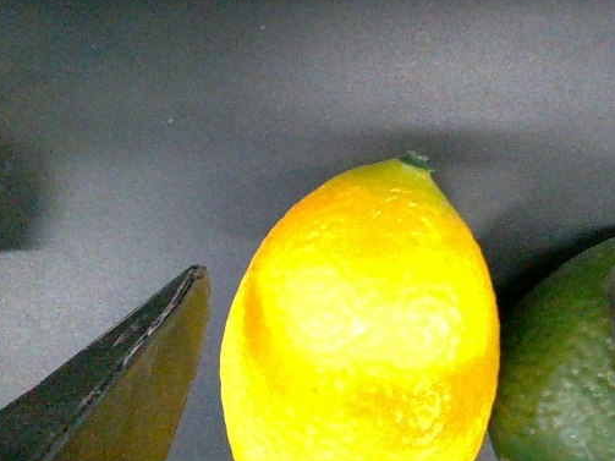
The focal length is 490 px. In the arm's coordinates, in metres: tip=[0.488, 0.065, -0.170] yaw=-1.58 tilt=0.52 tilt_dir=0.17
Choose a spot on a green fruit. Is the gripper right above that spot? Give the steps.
Green fruit: pixel (571, 355)
Spot straight below the gripper: (401, 285)
Error right in the image ≈ 0.036 m
Error up in the image ≈ -0.016 m
Image right, in the arm's axes = (cos(yaw), sin(yaw)) = (cos(-1.58), sin(-1.58)) = (-0.009, -1.000)
Image up, in the arm's axes = (-sin(yaw), cos(yaw)) = (1.000, -0.009)
Move = error right × image right + error up × image up = 0.036 × (-0.009, -1.000) + (-0.016) × (1.000, -0.009) = (-0.016, -0.036) m
Goal = tip + move = (0.488, 0.065) + (-0.016, -0.036) = (0.472, 0.029) m
Length of the move = √((-0.016)² + (-0.036)²) = 0.039 m
Lined up (within 0.02 m)? 0.039 ≥ 0.02, so no
